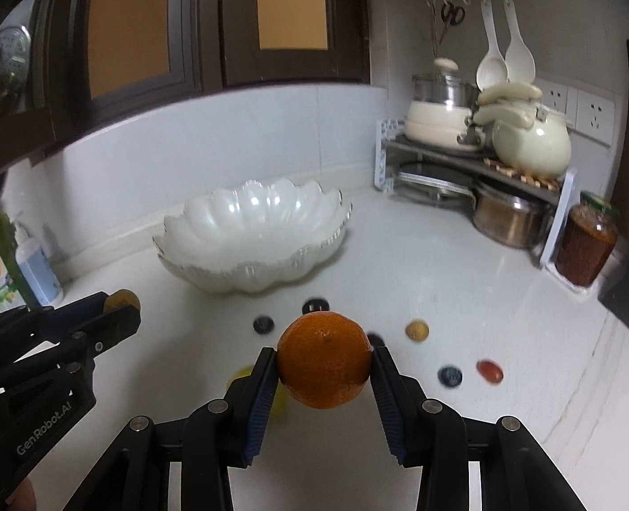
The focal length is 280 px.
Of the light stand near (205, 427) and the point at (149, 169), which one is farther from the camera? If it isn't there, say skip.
skip

nearer the camera? the point at (394, 421) or the orange near (325, 359)
If it isn't there, say skip.
The point at (394, 421)

